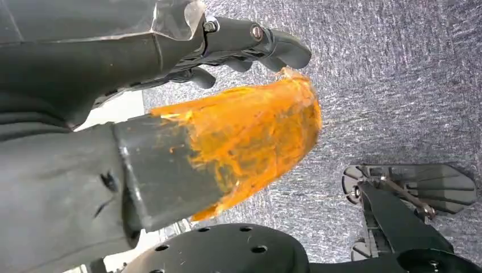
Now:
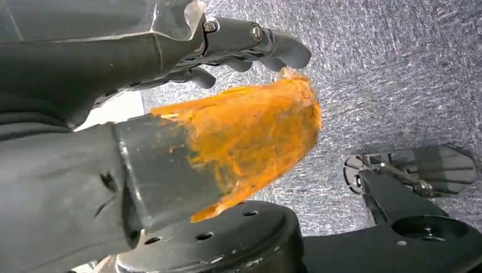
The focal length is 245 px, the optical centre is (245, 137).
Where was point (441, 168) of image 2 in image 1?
[441, 186]
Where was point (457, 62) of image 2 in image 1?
[468, 82]
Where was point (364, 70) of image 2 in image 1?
[371, 80]
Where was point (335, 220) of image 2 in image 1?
[328, 227]
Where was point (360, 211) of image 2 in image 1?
[355, 221]
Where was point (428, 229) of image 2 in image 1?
[434, 264]
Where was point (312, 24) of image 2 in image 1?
[322, 28]
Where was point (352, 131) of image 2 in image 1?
[353, 141]
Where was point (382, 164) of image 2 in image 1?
[382, 178]
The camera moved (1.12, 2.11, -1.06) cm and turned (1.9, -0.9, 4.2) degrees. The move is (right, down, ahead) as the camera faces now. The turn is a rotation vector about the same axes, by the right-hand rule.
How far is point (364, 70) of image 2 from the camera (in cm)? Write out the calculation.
Match in image 1: (371, 80)
Lens distortion: small
With the camera's turn undone = (371, 80) rotated by (-1.9, 0.9, -4.2) degrees = (371, 79)
Parallax in y = 79 - 70 = 9 px, too small to triangulate
Depth ≈ 51.6 cm
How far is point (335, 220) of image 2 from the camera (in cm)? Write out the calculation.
Match in image 1: (328, 227)
Lens distortion: small
With the camera's turn undone = (328, 227) rotated by (-1.9, 0.9, -4.2) degrees = (340, 230)
Parallax in y = 230 - 220 = 10 px
Pixels from centre = 230 - 137 = 93 px
Depth = (focal length × move down - pixels from centre × move ahead) / parallax = (245 × 2.11 - 93 × (-1.06)) / 10 = (516.95 - (-98.58)) / 10 = 615.53 / 10 = 61.6 cm
